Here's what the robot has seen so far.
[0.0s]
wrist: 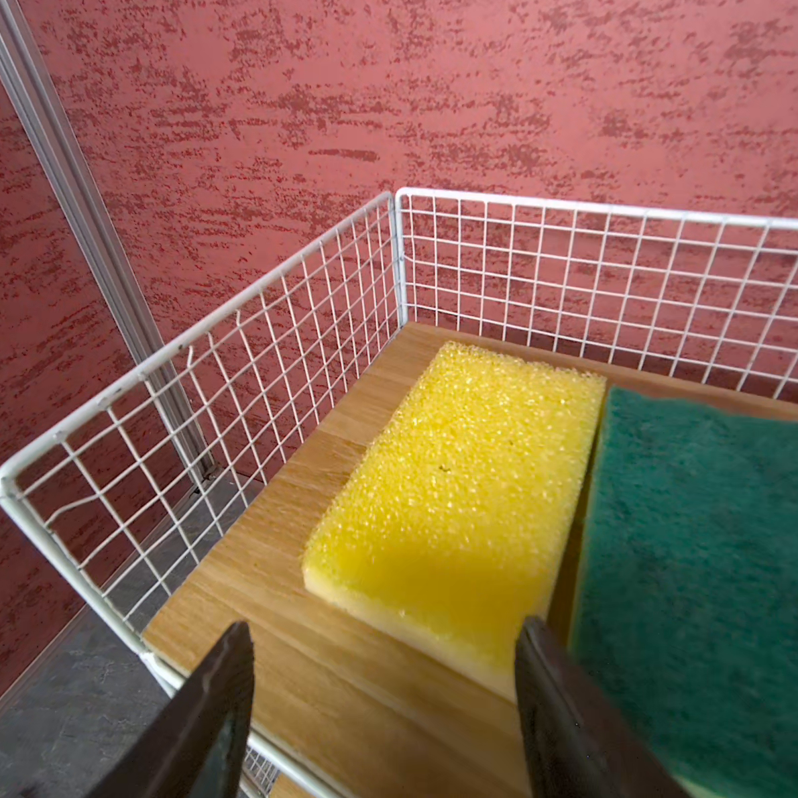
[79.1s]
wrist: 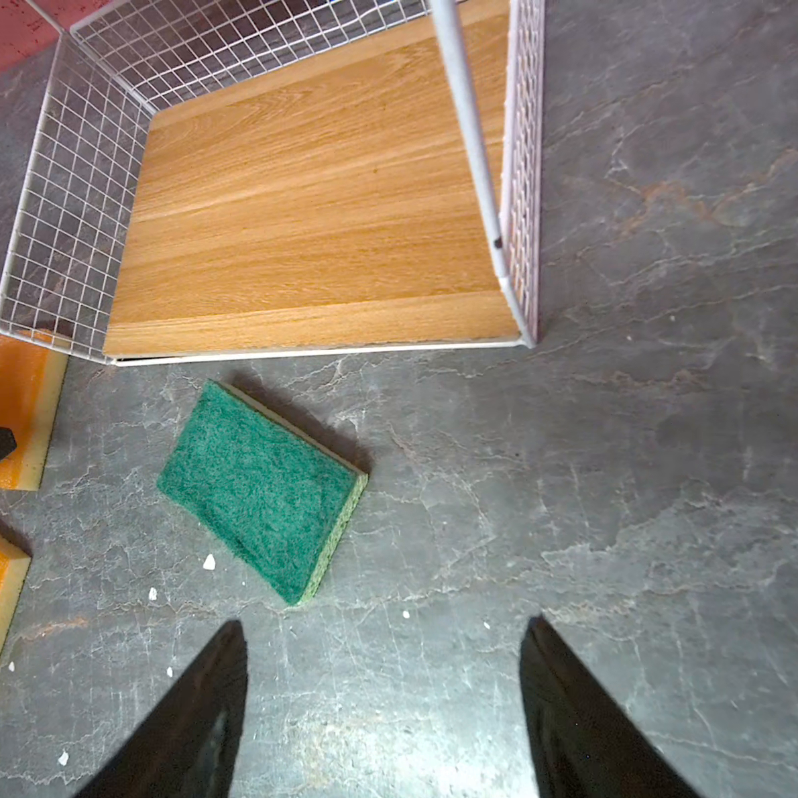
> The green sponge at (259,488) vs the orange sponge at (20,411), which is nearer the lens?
green sponge
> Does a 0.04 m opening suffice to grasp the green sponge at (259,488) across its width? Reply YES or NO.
NO.
